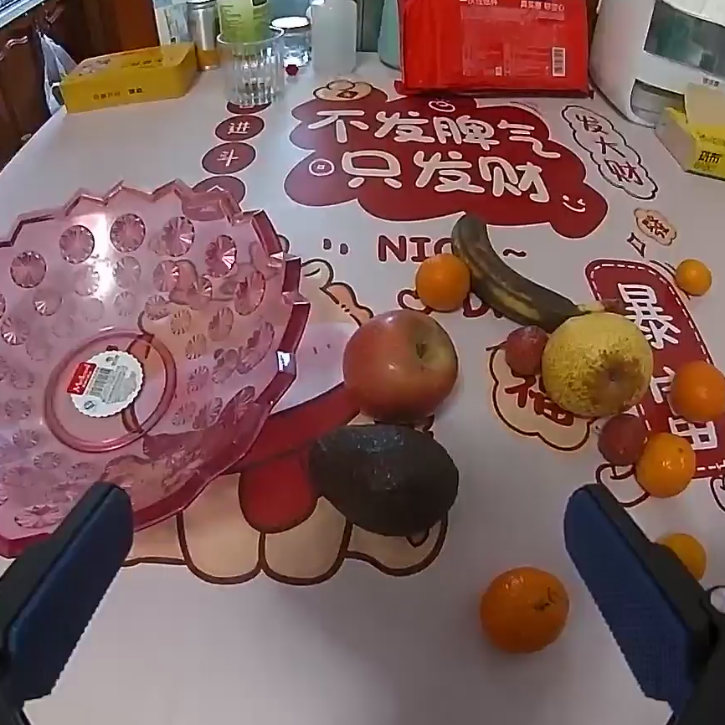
> Between the small orange at <524, 604> and the apple at <398, 362>, which is wider in real life?
The apple
> Compared to the small orange at <524, 604>, does the apple at <398, 362> lie to the left or the right in this wrist-camera image?
Left
> Which way along the image's horizontal axis does the pink translucent plastic bowl at <176, 279> need to go to meet the small orange at <524, 604>? Reply with left or right.
Right
> Along the camera's depth axis, is the small orange at <524, 604> farther or closer than the pink translucent plastic bowl at <176, 279>?
Closer
> In the image, is the small orange at <524, 604> down or up with respect to the apple at <398, 362>?
Down
